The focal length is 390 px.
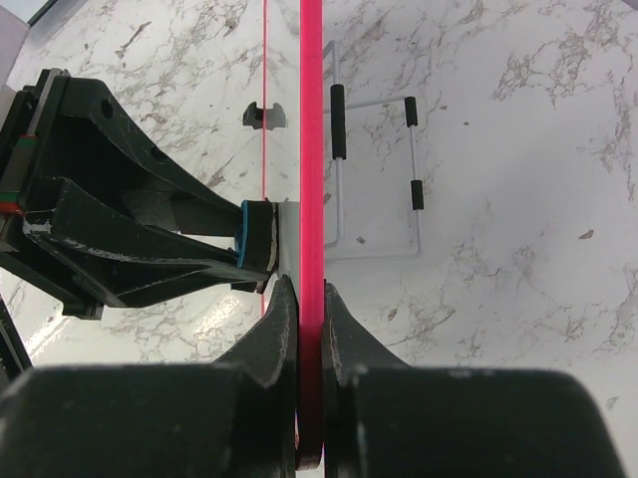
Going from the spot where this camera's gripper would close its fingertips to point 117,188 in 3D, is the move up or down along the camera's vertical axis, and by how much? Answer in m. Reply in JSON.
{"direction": "up", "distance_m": 0.046}

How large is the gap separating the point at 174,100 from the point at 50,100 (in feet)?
1.121

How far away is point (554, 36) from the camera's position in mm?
357

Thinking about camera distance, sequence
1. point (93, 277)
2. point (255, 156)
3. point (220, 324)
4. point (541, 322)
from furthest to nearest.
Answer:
1. point (255, 156)
2. point (220, 324)
3. point (541, 322)
4. point (93, 277)

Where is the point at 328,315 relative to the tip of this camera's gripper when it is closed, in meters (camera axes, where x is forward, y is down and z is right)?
(-0.040, 0.000, 0.005)

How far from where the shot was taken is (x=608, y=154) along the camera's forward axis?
1.071 feet

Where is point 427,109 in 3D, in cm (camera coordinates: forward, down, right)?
(37.8, -12.8, 10.7)

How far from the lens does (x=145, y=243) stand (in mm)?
170

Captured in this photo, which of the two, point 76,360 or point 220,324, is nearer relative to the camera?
point 220,324

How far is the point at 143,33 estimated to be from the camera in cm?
50.4

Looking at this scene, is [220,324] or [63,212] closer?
[63,212]

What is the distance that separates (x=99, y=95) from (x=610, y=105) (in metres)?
0.390

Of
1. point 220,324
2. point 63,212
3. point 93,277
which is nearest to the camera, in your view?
point 63,212

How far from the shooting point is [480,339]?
327mm

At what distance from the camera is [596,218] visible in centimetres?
32.0

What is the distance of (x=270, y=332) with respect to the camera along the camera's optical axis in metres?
0.096

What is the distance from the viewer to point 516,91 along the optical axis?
358mm

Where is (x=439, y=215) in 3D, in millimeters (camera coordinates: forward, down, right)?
(356, -22, 111)

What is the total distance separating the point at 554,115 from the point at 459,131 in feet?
0.269

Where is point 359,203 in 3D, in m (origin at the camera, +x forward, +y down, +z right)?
(0.379, -0.035, 0.041)

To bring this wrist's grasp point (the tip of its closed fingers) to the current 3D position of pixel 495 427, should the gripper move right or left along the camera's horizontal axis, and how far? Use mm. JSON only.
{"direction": "right", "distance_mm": 17}

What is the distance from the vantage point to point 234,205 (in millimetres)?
217

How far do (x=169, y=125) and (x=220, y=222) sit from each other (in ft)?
0.976

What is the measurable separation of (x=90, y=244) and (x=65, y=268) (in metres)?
0.041

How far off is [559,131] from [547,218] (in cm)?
8.0

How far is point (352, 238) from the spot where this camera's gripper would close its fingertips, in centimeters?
22.9

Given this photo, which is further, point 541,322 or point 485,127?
point 485,127
